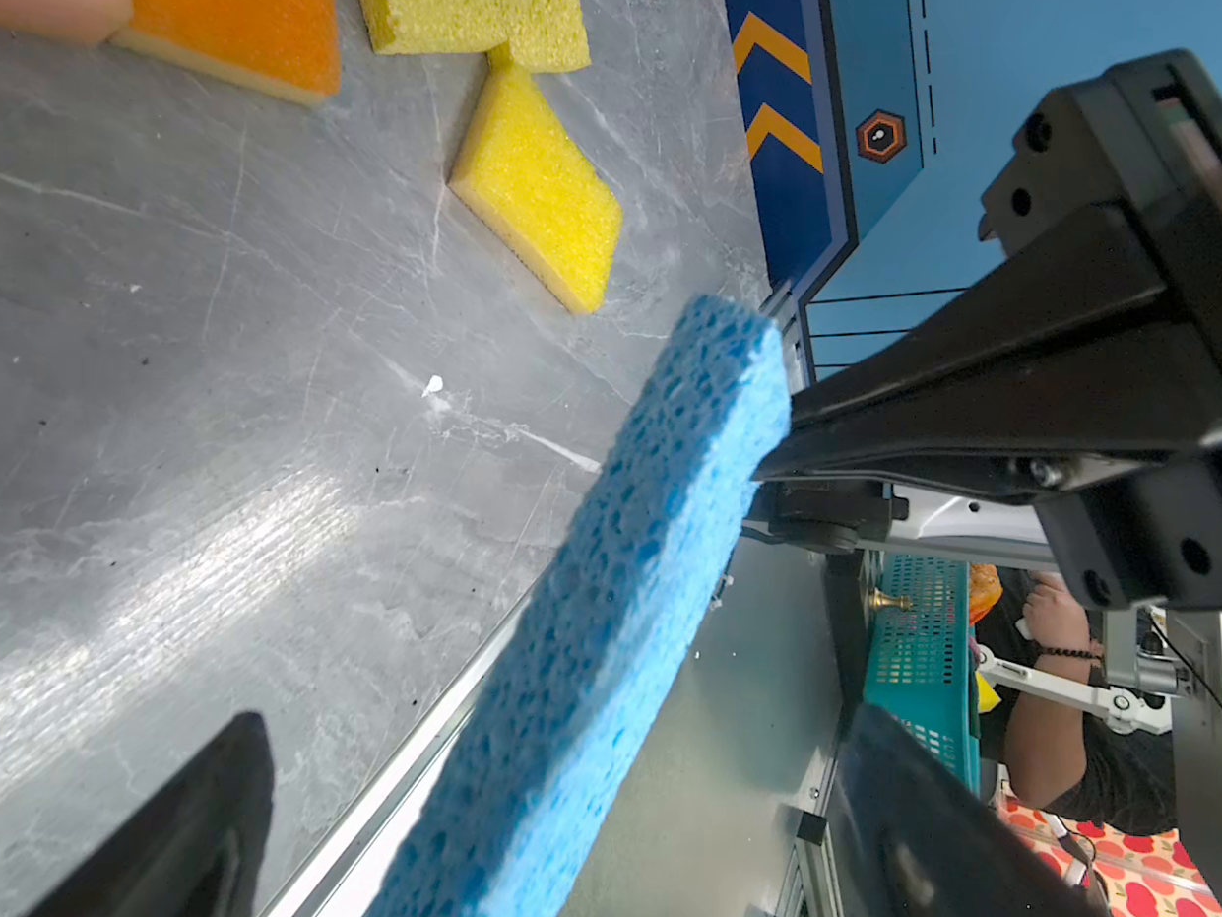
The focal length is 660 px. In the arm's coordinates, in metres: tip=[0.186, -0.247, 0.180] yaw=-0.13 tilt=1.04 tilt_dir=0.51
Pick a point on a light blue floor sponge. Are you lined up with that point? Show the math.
Light blue floor sponge: pixel (497, 846)
Spot straight below the gripper: (555, 753)
Error right in the picture: about -0.010 m
Error up in the picture: about -0.007 m
Picture right, in the arm's axes = (cos(yaw), sin(yaw)) = (cos(-0.13), sin(-0.13)) = (0.992, -0.130)
Picture up, in the arm's axes = (-sin(yaw), cos(yaw)) = (0.130, 0.992)
Move = error right * picture right + error up * picture up = -0.010 * (0.992, -0.130) + (-0.007) * (0.130, 0.992) = (-0.011, -0.006) m
New position = tip + move = (0.186, -0.247) + (-0.011, -0.006) = (0.175, -0.253) m
Distance to move = sqrt((-0.011)^2 + (-0.006)^2) = 0.013 m
Lined up (within 0.02 m)? 0.013 < 0.02, so yes
